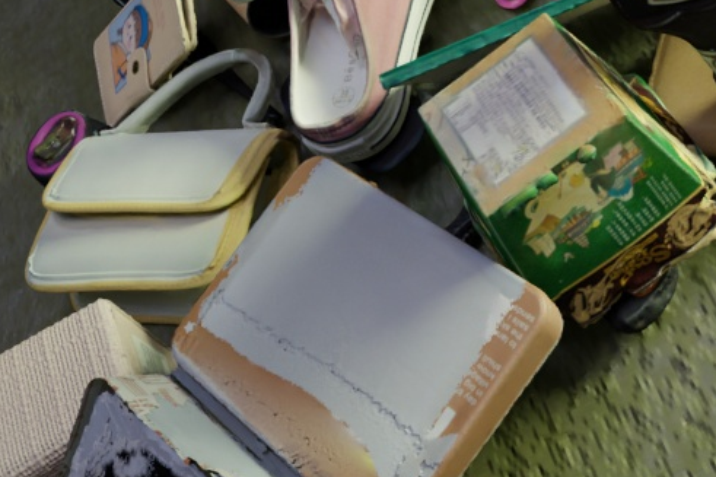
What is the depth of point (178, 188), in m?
0.800
